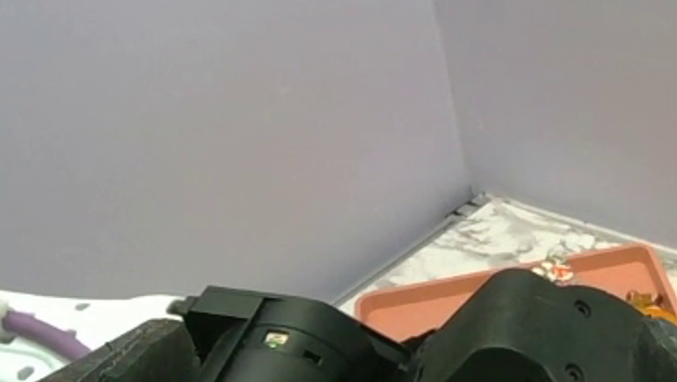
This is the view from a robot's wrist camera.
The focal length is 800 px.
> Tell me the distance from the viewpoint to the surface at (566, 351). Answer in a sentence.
The camera is 0.21 m from the surface at (566, 351).
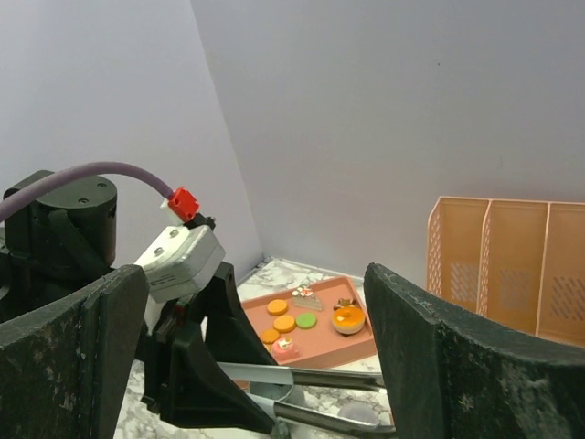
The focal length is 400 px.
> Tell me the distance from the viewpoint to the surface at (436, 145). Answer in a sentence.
The camera is 0.73 m from the surface at (436, 145).
